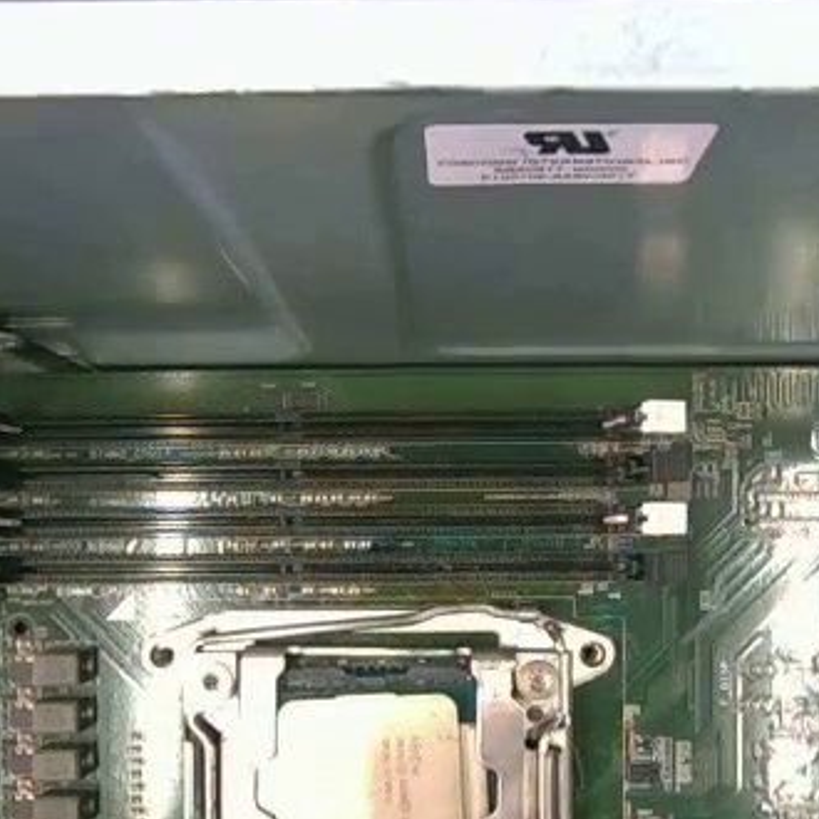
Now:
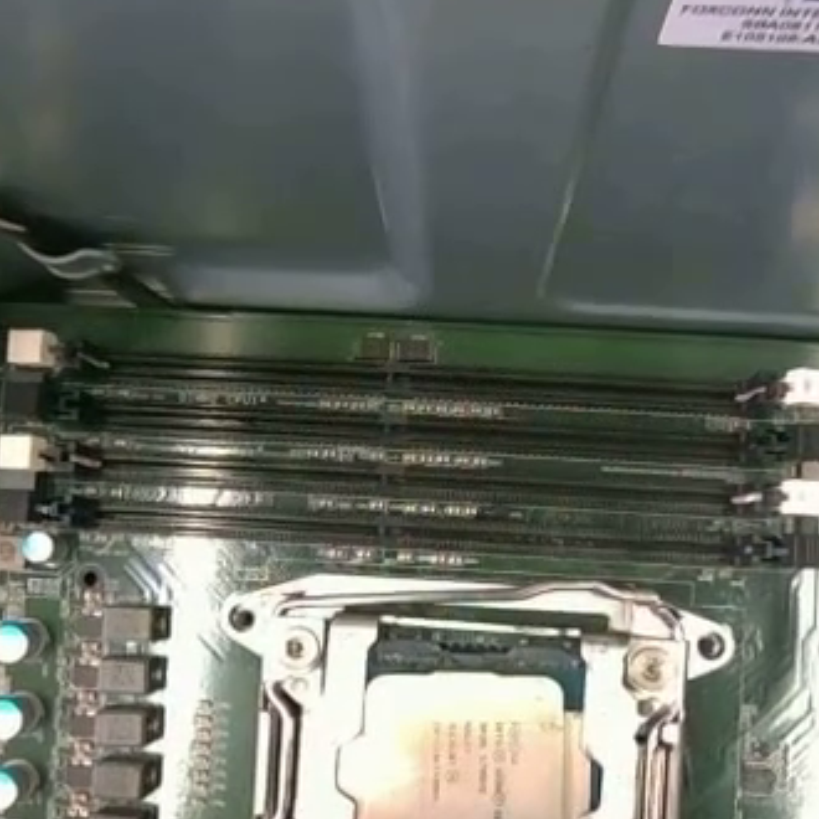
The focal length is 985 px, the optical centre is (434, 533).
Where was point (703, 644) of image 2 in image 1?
[585, 653]
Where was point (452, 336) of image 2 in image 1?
[344, 381]
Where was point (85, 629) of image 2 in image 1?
[19, 674]
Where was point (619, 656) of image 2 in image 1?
[507, 670]
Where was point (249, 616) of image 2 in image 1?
[168, 654]
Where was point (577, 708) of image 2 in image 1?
[470, 720]
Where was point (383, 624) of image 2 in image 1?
[290, 654]
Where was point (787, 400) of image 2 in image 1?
[644, 428]
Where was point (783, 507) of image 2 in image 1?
[646, 526]
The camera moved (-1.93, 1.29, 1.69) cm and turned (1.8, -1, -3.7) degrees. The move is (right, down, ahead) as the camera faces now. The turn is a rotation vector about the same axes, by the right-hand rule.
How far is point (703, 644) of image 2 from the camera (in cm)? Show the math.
Match in image 1: (585, 653)
Lens distortion: small
With the camera's turn undone = (585, 653) rotated by (-1.8, 1, 3.7) degrees = (594, 695)
Disparity in x = 594 - 703 = -109 px
Pixels from centre = 594 - 434 = 160 px
Depth = (focal length · move right - pixels from centre · move ahead) / disparity = (985 · (-1.93) - 160 · 1.69) / (-109) = (-1901.05 - 270.4) / (-109) = -2171.45 / (-109) = 19.9 cm
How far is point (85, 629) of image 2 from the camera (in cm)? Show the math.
Match in image 1: (19, 674)
Lens distortion: small
With the camera's turn undone = (19, 674) rotated by (-1.8, 1, 3.7) degrees = (28, 678)
Disparity in x = 28 - 85 = -57 px
Pixels from centre = 28 - 434 = -406 px
Depth = (focal length · move right - pixels from centre · move ahead) / disparity = (985 · (-1.93) - (-406) · 1.69) / (-57) = (-1901.05 - (-686.14)) / (-57) = -1214.91 / (-57) = 21.3 cm
